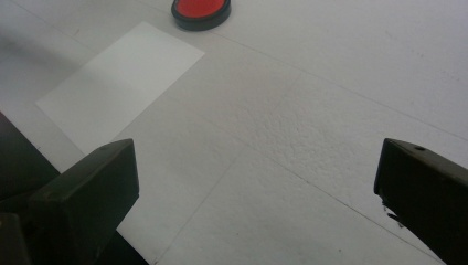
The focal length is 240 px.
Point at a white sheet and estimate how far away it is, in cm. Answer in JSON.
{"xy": [118, 83], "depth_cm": 24.2}
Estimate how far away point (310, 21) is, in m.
0.256
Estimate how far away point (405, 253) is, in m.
0.144
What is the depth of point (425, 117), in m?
0.187
